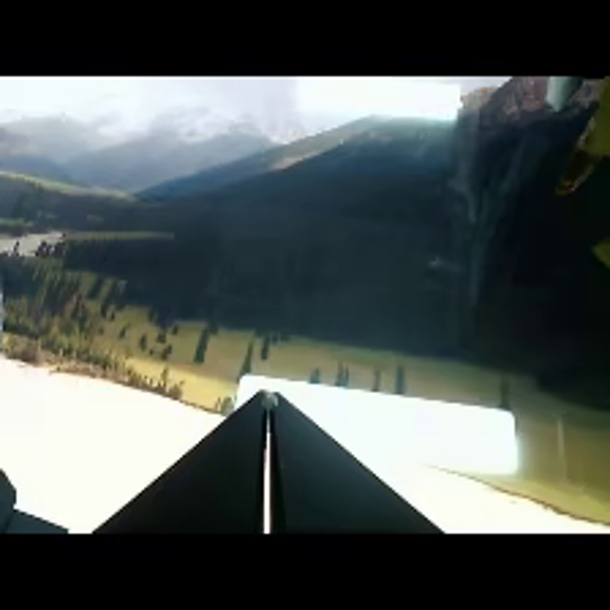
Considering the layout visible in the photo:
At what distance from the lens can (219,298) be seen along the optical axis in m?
0.63

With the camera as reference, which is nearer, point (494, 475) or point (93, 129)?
point (494, 475)

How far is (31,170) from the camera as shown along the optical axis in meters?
0.71

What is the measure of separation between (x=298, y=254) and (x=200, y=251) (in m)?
0.10

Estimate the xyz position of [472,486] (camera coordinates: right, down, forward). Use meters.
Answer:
(0.175, 0.125, 0.528)

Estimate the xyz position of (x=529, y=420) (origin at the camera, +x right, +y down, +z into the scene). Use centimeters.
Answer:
(23.7, 7.4, 56.0)

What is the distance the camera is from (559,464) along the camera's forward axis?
540mm

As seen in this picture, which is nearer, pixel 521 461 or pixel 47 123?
pixel 521 461

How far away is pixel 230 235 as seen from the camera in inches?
26.00

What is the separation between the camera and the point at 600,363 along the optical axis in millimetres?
588

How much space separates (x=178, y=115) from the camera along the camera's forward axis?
0.75 m

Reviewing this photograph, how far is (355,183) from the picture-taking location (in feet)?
2.27

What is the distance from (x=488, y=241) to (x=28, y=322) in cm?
48.1

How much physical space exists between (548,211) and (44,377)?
549mm

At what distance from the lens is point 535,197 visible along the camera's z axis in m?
0.68

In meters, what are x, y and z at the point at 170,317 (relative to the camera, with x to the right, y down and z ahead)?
(-0.094, -0.021, 0.620)

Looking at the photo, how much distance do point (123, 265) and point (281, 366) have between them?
0.20 m

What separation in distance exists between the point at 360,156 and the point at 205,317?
268mm

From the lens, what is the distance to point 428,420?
55.9cm

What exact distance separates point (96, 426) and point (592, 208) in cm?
56.0
